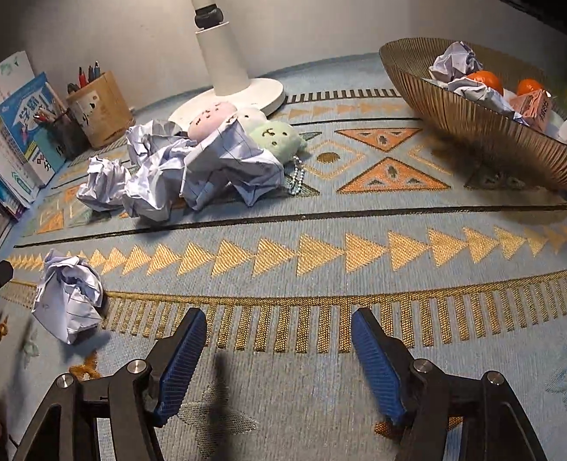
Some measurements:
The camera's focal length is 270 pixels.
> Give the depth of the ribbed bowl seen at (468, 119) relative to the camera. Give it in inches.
4.9
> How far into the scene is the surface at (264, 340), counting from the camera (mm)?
126
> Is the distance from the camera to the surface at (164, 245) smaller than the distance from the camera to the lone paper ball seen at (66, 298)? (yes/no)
no
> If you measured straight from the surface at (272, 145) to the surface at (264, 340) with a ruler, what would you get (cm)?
13.8
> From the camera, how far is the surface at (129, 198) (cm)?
17.4
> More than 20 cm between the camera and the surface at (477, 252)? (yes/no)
no
